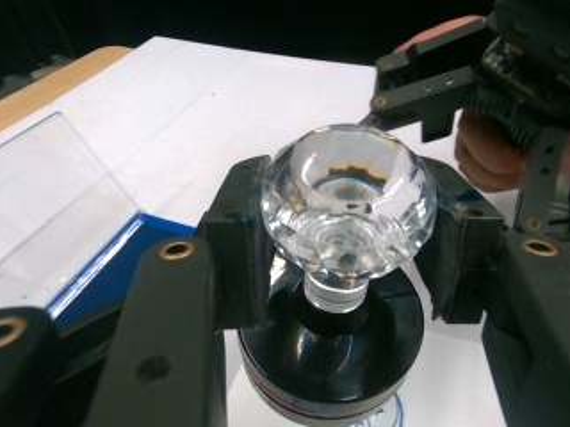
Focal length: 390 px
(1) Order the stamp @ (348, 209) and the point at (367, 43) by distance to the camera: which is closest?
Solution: stamp @ (348, 209)
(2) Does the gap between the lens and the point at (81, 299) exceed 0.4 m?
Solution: no
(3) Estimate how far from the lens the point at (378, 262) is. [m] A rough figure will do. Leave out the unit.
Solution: 0.08
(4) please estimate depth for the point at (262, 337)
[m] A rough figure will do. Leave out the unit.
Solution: 0.11
